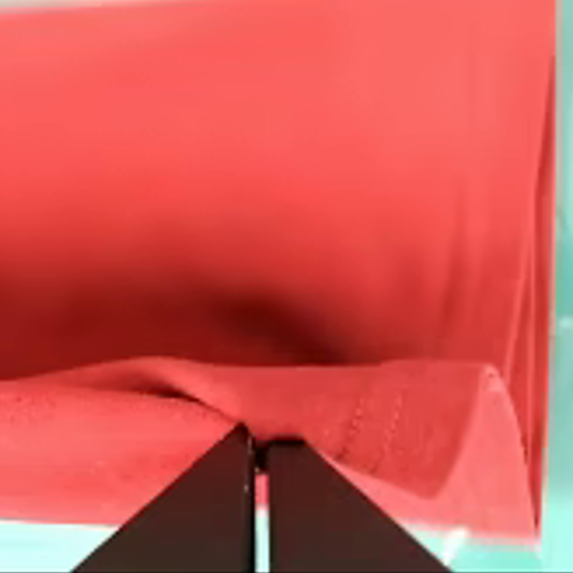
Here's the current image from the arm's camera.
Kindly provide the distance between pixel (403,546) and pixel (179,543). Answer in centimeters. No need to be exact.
3 centimeters

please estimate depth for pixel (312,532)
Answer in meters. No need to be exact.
0.11 meters

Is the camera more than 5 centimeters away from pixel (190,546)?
Yep

